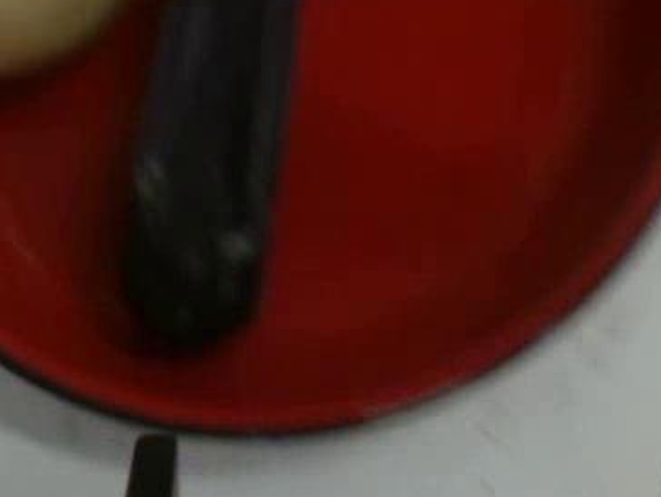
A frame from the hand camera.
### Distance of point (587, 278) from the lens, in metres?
Around 0.280 metres.

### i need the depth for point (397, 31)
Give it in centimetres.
I'd say 32.6 centimetres.

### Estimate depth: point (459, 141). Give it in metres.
Roughly 0.320 metres from the viewpoint.

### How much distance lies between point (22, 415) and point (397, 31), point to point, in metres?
They're about 0.156 metres apart.

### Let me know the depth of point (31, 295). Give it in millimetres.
Point (31, 295) sits about 304 millimetres away.

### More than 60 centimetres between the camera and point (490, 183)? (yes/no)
no

